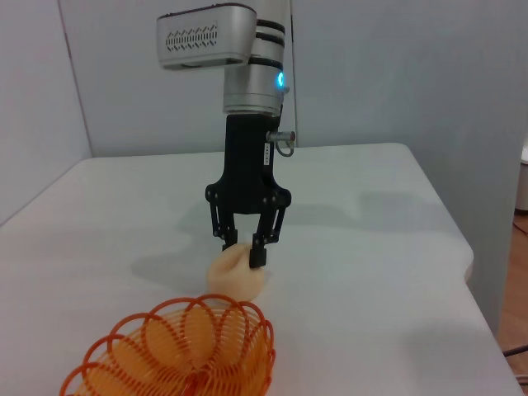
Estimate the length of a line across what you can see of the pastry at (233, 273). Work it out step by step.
Real size ≈ 5.6 cm
Opposite edges: (207, 273), (264, 273)
Size in the image = 264 - 207 = 57 px
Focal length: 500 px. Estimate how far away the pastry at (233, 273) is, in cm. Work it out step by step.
Depth = focal length × real size / size in the image = 500 × 5.6 / 57 = 49.1 cm
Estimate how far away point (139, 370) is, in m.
0.365
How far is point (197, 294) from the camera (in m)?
0.497
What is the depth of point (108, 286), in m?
0.523
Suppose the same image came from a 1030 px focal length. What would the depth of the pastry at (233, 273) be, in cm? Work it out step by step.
Depth = focal length × real size / size in the image = 1030 × 5.6 / 57 = 101.2 cm
